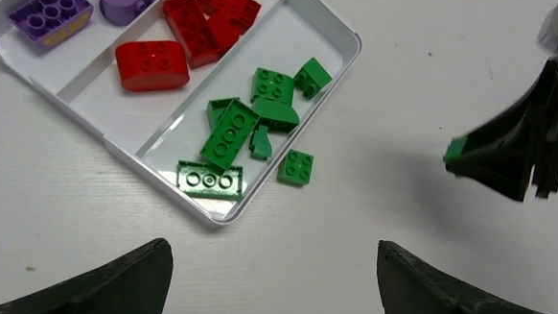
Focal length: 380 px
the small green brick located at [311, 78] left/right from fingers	right: 30mm
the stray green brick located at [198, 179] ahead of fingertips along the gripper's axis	174mm
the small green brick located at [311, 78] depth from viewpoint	403mm
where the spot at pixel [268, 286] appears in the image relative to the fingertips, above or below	below
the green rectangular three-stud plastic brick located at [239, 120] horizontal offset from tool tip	left: 42mm
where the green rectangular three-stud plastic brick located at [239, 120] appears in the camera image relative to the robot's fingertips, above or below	above
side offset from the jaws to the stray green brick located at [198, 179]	left: 82mm
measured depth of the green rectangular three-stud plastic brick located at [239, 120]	368mm
